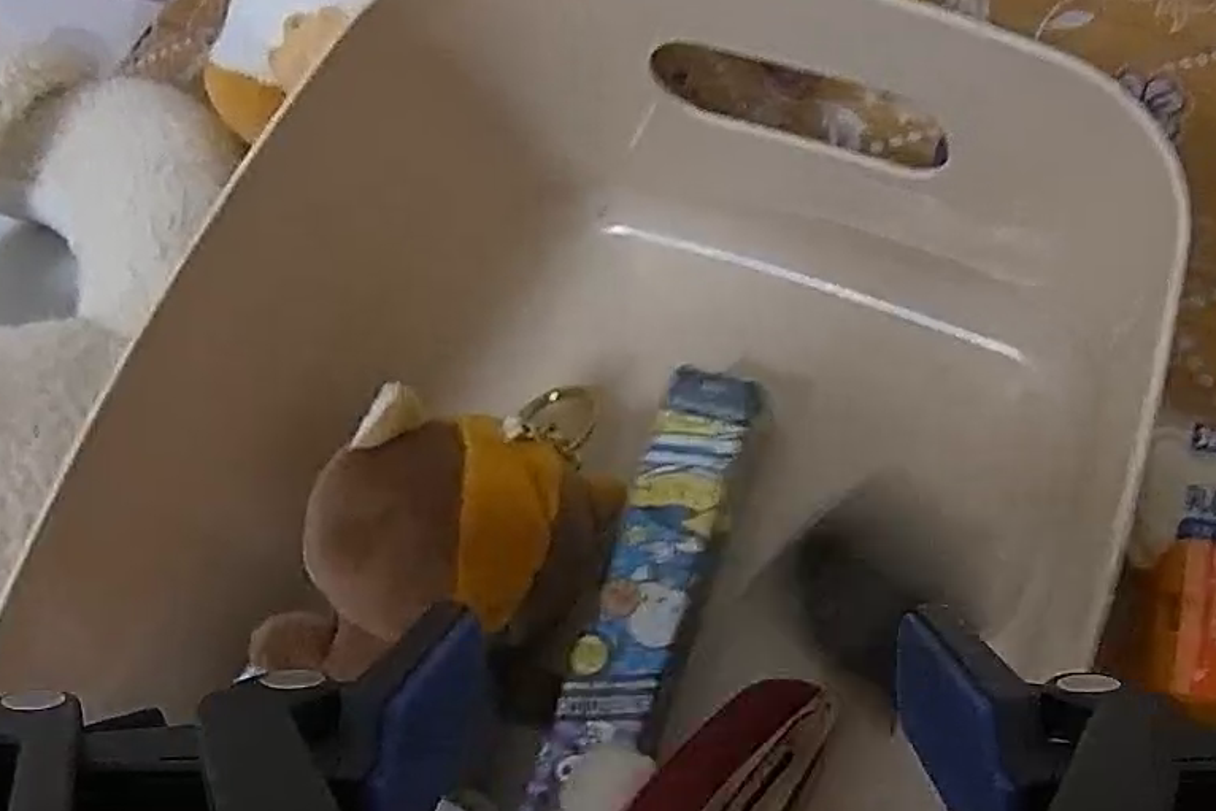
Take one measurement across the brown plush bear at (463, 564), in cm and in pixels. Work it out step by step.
True span ~ 7.3 cm
Edges: (309, 504), (576, 609)
Apparent span = sqrt((576 - 309)**2 + (609 - 504)**2) = 287 px
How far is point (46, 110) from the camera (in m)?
0.33
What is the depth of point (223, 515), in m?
0.28
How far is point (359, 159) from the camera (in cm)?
29.0
